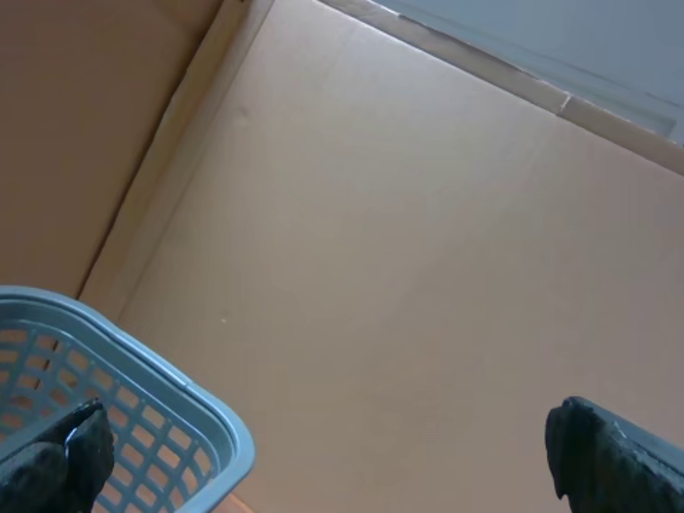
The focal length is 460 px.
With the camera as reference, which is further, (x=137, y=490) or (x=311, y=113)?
(x=311, y=113)

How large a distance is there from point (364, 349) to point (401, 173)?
276 millimetres

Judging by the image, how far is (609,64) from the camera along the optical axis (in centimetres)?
228.7

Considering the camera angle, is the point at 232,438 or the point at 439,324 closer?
the point at 232,438

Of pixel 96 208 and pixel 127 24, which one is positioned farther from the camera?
pixel 96 208

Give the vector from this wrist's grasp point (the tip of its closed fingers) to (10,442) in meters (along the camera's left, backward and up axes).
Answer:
(0.050, 0.024, 0.005)

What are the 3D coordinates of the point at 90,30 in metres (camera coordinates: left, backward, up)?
(0.308, -0.557, 0.277)

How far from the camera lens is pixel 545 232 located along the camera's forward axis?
0.649 m

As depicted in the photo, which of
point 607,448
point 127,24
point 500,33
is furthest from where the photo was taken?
point 500,33

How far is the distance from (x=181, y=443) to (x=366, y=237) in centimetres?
38.7

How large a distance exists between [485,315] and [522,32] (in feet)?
7.326

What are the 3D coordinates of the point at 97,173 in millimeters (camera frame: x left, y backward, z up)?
(354, -661, 121)

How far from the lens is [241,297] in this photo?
771mm

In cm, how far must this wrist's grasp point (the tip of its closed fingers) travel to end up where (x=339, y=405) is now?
65.9

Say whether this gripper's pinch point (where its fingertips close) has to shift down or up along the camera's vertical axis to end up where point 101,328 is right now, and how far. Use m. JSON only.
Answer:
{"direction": "down", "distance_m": 0.042}

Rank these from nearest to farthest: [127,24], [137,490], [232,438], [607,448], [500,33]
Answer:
[607,448]
[232,438]
[137,490]
[127,24]
[500,33]

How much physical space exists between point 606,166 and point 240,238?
55.8 cm

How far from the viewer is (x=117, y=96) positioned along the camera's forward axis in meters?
0.634

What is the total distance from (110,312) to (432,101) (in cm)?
65.1

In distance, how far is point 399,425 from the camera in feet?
2.287

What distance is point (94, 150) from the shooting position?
640 mm

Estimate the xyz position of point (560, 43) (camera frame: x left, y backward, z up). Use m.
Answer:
(-1.105, -2.336, 1.076)

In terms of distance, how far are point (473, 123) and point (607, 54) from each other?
6.959ft

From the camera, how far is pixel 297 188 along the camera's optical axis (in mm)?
747

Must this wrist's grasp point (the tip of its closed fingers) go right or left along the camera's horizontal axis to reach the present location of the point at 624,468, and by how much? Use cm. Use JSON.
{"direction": "right", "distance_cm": 4.9}

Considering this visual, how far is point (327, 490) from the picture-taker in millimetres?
725

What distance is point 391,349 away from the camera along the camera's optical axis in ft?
2.307
